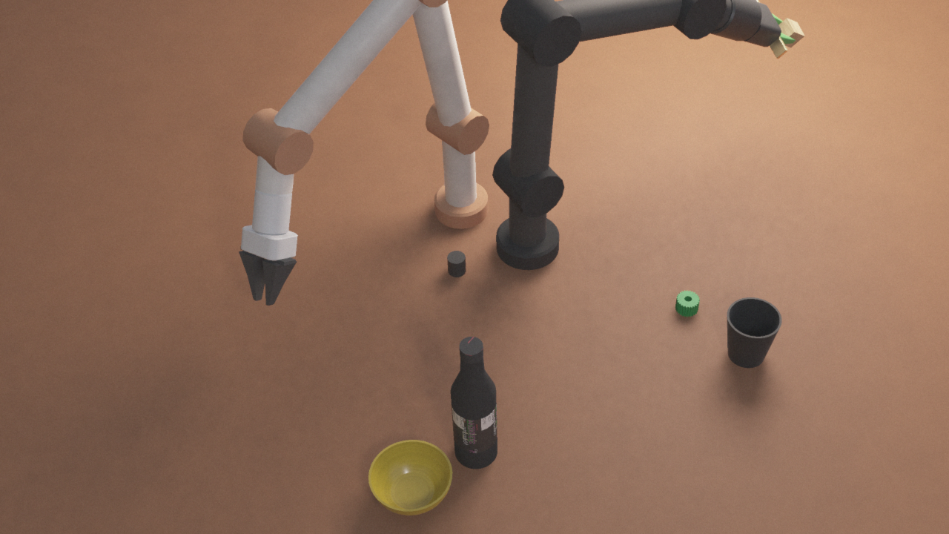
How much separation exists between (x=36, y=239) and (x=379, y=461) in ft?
2.514

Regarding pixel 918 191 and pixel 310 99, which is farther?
pixel 918 191

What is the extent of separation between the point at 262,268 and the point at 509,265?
401 mm

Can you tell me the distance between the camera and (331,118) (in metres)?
2.127

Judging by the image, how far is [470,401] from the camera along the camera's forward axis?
1492mm

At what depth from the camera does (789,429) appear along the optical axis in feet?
5.344

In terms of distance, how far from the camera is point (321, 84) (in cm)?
158.5

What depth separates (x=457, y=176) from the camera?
1.855m

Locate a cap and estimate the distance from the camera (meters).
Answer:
(456, 263), 1.823 meters

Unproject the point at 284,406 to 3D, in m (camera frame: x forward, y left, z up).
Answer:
(1.681, 0.276, -0.202)

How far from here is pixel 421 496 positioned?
1566mm

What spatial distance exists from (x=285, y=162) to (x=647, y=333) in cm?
59.7

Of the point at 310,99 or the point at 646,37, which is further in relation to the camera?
the point at 646,37

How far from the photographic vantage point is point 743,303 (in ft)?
5.550

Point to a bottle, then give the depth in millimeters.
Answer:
(474, 409), 1497 millimeters

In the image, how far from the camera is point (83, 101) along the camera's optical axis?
2.181 meters

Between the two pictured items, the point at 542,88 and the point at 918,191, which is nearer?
the point at 542,88

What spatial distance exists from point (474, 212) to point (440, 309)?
191mm

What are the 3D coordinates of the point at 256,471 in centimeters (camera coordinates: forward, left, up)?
(160.6, 30.3, -28.3)
